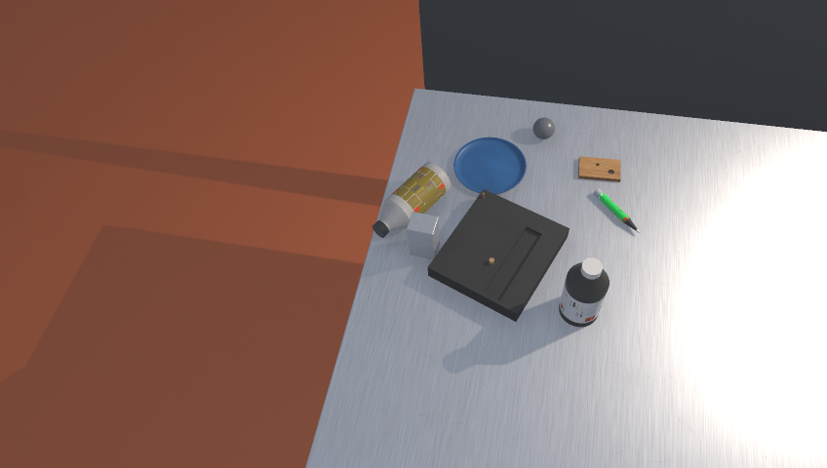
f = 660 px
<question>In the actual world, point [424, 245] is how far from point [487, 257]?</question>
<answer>11 centimeters</answer>
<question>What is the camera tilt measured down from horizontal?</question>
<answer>57°</answer>
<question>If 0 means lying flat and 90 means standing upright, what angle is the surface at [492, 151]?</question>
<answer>0°</answer>
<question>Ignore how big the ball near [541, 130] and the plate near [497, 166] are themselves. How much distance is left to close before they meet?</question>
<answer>4 centimeters</answer>
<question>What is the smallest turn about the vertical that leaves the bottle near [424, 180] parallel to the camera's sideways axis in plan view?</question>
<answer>48°</answer>
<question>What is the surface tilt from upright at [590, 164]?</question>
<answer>89°</answer>
